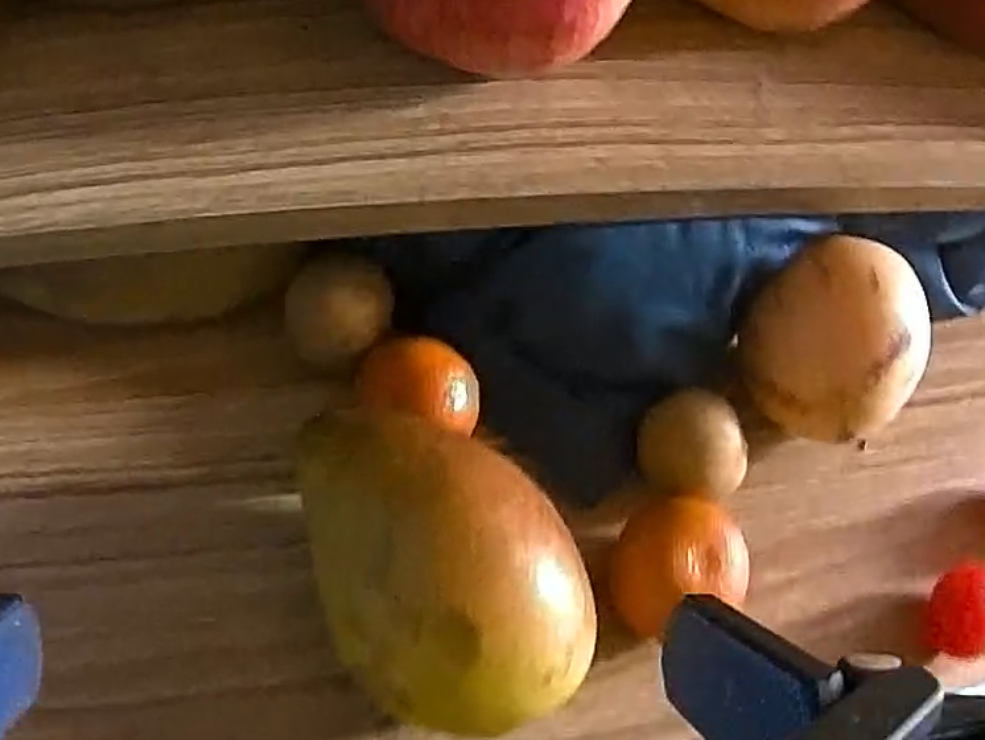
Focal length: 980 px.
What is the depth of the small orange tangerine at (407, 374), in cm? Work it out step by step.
Real size ≈ 2.7 cm
Endpoints: (360, 362), (478, 394)
Apparent size = √((478 − 360)² + (394 − 362)²) = 122 px
Depth = focal length × real size ÷ apparent size = 980 × 2.7 ÷ 122 = 21.7 cm
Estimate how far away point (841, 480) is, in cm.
23.0
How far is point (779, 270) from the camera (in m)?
0.214
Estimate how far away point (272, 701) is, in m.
0.201
